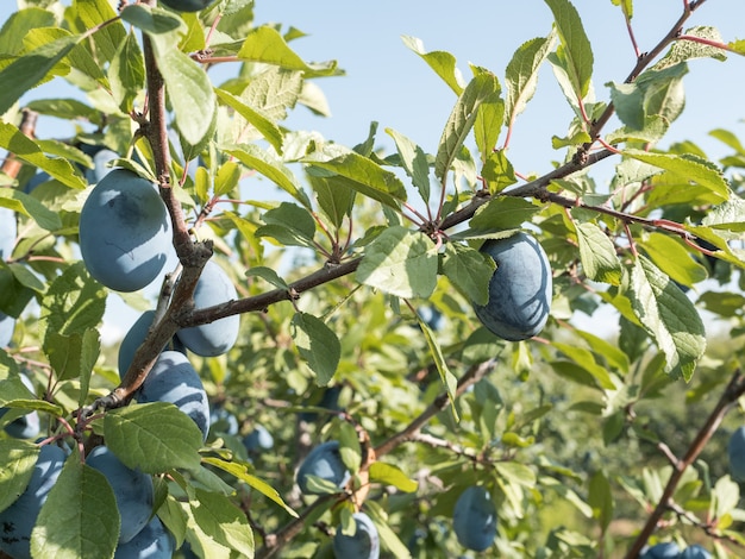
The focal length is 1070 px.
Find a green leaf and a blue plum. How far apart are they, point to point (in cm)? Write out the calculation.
Green leaf: pixel (667, 318), depth ≈ 39.7 cm
Blue plum: pixel (124, 232), depth ≈ 39.8 cm
Offset across the image ≈ 20.4 cm
Depth offset = 39.8 − 39.7 = 0.1 cm
Straight-line distance = √(offset across the image² + depth offset²) = √(20.4² + 0.1²) = 20.4 cm
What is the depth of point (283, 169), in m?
0.38
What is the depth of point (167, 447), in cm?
35.4
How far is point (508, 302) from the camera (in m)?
0.40
